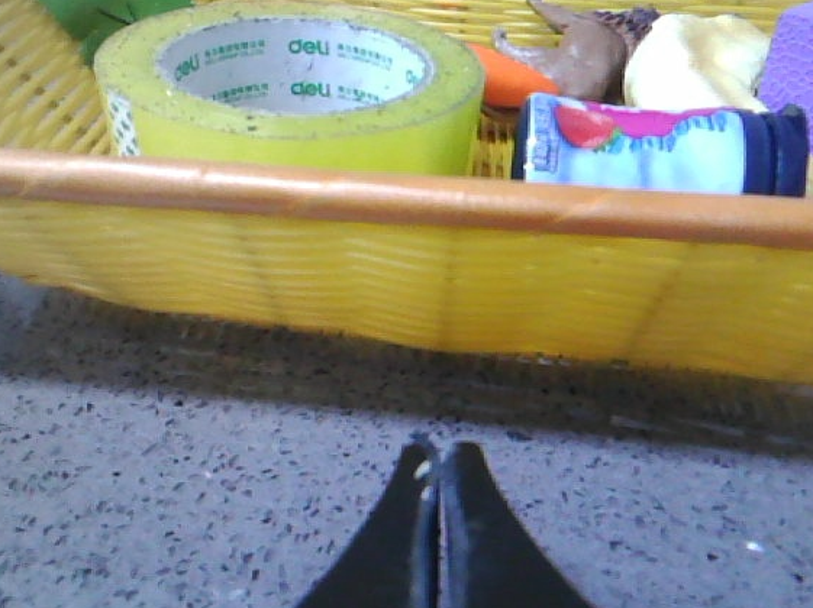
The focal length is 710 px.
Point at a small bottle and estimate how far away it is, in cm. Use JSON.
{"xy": [665, 145], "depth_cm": 19.9}
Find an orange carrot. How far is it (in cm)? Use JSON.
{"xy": [515, 74], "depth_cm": 28.4}
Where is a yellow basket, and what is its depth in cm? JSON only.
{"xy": [448, 281], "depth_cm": 15.0}
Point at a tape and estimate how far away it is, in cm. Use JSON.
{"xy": [289, 91], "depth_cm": 25.6}
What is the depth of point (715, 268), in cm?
13.4
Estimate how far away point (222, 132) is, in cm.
17.0
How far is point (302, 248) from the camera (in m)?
0.14
